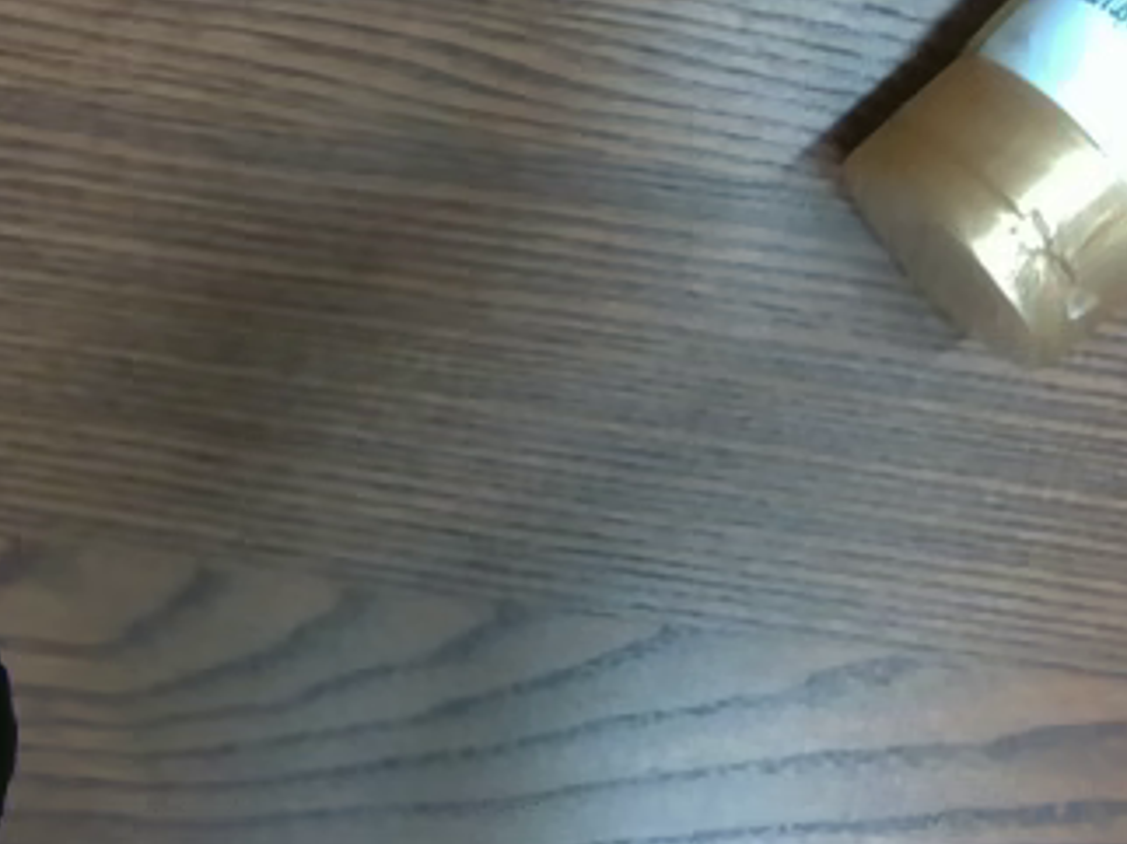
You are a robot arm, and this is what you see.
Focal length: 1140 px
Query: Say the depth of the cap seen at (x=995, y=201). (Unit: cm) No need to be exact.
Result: 17 centimeters.
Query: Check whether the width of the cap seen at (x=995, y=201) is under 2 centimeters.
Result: No.
